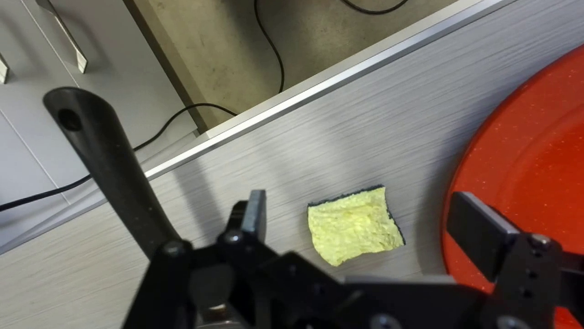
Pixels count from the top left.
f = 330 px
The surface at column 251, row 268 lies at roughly 3.9 inches from the camera.
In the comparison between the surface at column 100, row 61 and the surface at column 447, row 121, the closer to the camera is the surface at column 447, row 121.
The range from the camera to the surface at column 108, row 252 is 13.2 inches.
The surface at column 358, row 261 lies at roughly 11.3 inches from the camera.
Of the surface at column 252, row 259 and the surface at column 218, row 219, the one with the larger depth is the surface at column 218, row 219.
